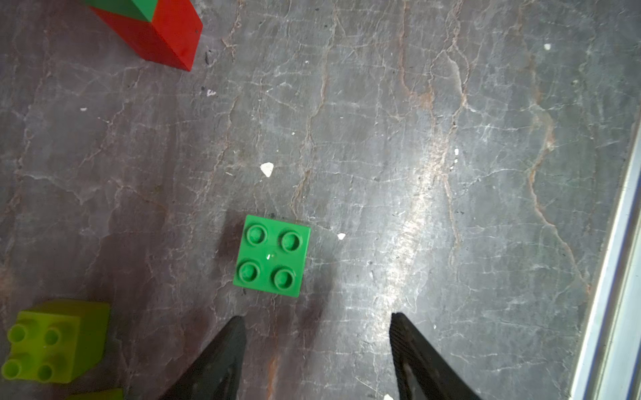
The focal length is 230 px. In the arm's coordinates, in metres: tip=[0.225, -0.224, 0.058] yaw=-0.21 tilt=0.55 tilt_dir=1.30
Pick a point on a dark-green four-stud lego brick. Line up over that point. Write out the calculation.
Dark-green four-stud lego brick: pixel (272, 252)
Spot straight below the gripper: (315, 288)
Offset right in the image: about -0.021 m
Offset up in the image: about 0.027 m
Image right, in the arm's axes = (cos(yaw), sin(yaw)) = (cos(-0.21), sin(-0.21)) = (0.978, -0.208)
Image up, in the arm's axes = (-sin(yaw), cos(yaw)) = (0.208, 0.978)
Move = offset right * image right + offset up * image up = -0.021 * (0.978, -0.208) + 0.027 * (0.208, 0.978) = (-0.015, 0.031) m
New position = tip + move = (0.225, -0.224) + (-0.015, 0.031) = (0.210, -0.193) m
Distance to move = sqrt((-0.015)^2 + 0.031^2) = 0.034 m
Lined up to begin with (within 0.02 m)? 0.034 >= 0.02, so no
